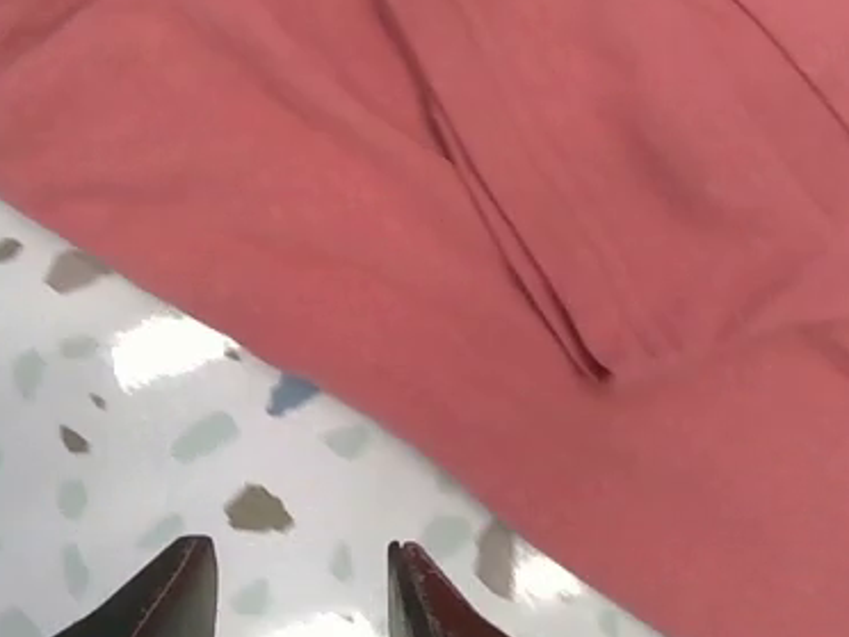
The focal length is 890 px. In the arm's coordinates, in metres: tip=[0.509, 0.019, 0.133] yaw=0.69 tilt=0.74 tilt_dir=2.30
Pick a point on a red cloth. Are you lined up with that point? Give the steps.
Red cloth: pixel (619, 167)
Going straight down, the gripper lands at: (328, 449)
Offset right in the image: about 0.082 m
Offset up in the image: about 0.082 m
Image right, in the arm's axes = (cos(yaw), sin(yaw)) = (cos(0.69), sin(0.69)) = (0.771, 0.637)
Image up, in the arm's axes = (-sin(yaw), cos(yaw)) = (-0.637, 0.771)
Move = offset right * image right + offset up * image up = 0.082 * (0.771, 0.637) + 0.082 * (-0.637, 0.771) = (0.011, 0.115) m
Goal = tip + move = (0.509, 0.019) + (0.011, 0.115) = (0.520, 0.134) m
Distance to move = sqrt(0.011^2 + 0.115^2) = 0.116 m
Lined up (within 0.02 m)? 0.116 >= 0.02, so no
